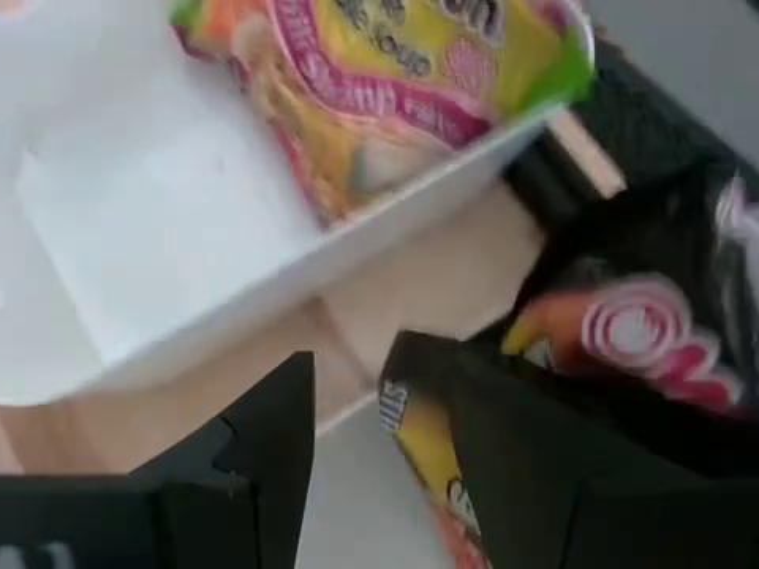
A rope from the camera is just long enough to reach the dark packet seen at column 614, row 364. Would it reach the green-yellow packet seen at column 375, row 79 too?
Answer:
No
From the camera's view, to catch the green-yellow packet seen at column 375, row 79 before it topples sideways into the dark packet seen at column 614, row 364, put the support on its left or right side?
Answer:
Right
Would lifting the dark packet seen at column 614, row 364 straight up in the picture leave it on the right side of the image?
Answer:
Yes
